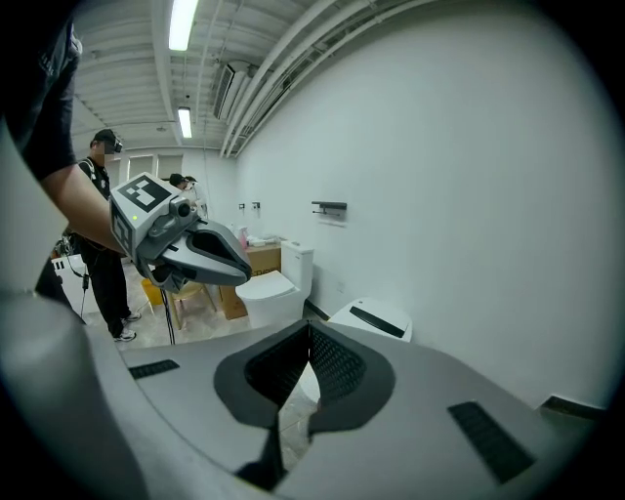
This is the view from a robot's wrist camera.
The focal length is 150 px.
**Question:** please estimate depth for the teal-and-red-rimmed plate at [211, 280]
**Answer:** I can't find the teal-and-red-rimmed plate in this picture.

